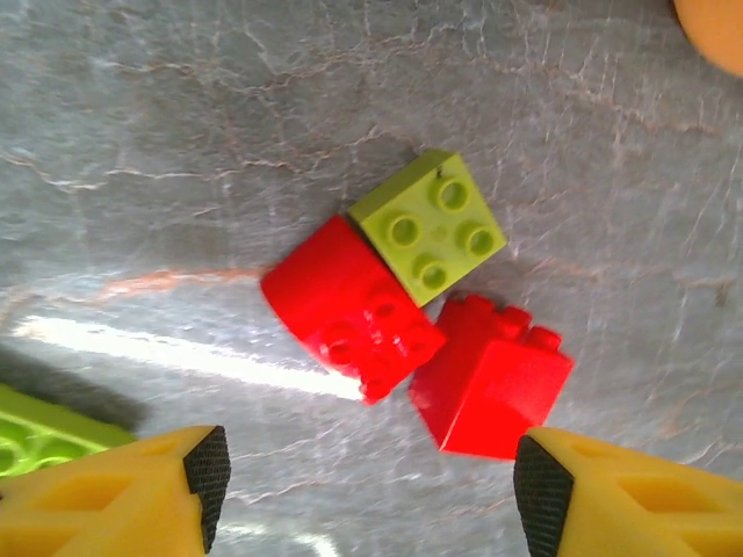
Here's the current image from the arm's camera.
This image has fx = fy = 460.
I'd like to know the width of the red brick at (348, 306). 3 cm
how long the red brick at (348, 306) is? 5 cm
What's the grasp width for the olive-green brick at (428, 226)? 3 cm
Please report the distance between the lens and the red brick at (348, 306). 13 cm
